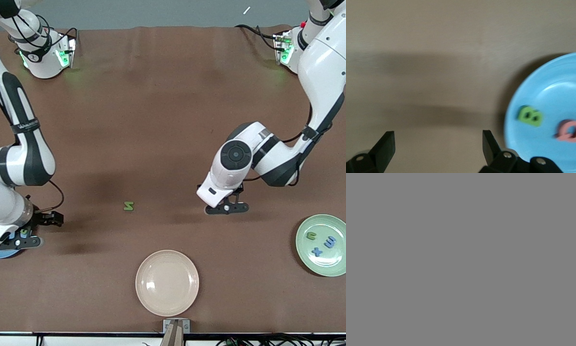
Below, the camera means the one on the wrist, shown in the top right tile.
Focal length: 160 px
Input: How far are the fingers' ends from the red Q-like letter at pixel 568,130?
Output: 19.2 cm.
